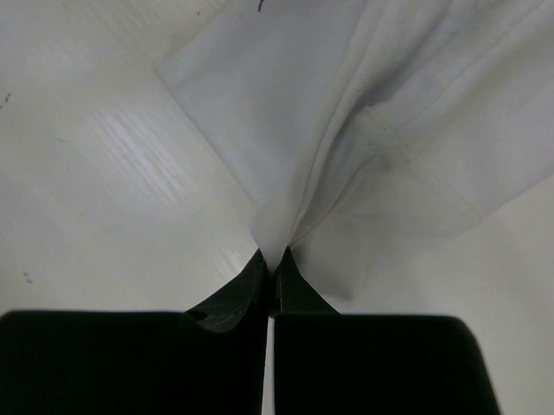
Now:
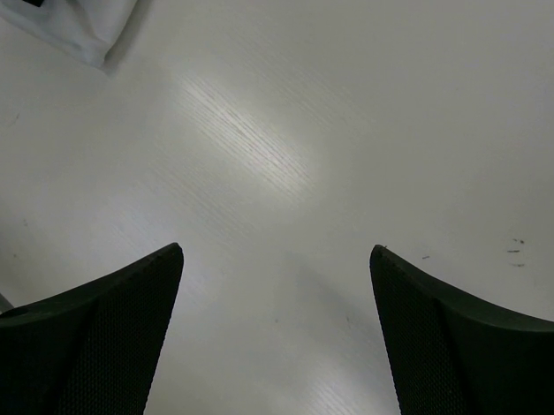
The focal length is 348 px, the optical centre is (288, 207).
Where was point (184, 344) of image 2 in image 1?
out of view
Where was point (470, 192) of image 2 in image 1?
out of view
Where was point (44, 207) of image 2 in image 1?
[61, 267]
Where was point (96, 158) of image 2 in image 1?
[162, 216]
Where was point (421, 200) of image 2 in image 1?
out of view
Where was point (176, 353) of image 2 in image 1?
out of view
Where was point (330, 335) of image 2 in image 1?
out of view
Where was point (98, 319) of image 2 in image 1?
on the gripper
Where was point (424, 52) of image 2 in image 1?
out of view
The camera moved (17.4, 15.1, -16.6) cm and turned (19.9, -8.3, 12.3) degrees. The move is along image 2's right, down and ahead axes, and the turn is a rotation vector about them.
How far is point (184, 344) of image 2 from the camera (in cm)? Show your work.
In image 1: out of view, so can't triangulate
Depth: about 36.7 cm
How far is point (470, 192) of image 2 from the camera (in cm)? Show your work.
In image 1: out of view, so can't triangulate
Depth: about 33.1 cm
